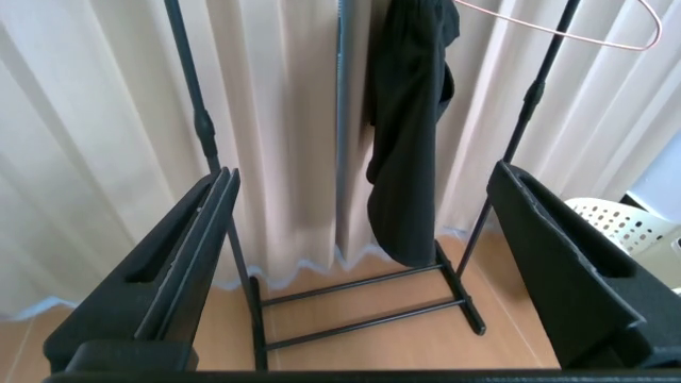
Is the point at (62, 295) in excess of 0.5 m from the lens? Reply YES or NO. YES
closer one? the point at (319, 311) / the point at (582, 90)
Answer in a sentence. The point at (582, 90) is closer to the camera.
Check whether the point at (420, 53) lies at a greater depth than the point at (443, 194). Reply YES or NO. NO
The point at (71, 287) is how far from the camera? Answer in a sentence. I'd estimate 1.22 m.
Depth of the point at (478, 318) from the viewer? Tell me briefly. Somewhere near 1.24 m.
